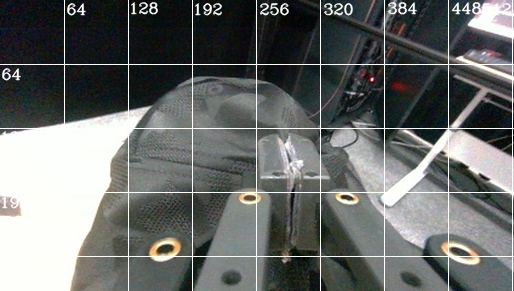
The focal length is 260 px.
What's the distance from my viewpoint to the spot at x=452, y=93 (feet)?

About 5.6 feet from the camera.

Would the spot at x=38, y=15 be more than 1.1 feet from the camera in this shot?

Yep.

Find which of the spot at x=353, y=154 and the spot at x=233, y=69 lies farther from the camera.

It would be the spot at x=353, y=154.

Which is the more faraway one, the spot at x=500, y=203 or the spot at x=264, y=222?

The spot at x=500, y=203 sits farther back.

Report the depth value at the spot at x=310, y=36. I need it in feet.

Looks like 4.6 feet.

